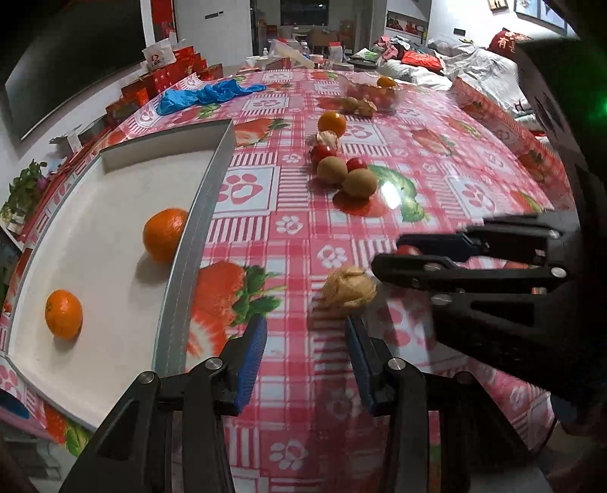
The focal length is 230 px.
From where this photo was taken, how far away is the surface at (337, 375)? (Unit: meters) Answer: 0.115 meters
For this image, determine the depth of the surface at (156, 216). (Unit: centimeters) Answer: 13.2 centimeters
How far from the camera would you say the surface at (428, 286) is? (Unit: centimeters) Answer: 9.9 centimeters
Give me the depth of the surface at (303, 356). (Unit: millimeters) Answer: 121 millimeters
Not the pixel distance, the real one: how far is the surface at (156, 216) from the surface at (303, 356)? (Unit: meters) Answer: 0.129 meters
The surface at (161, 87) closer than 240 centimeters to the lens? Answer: Yep
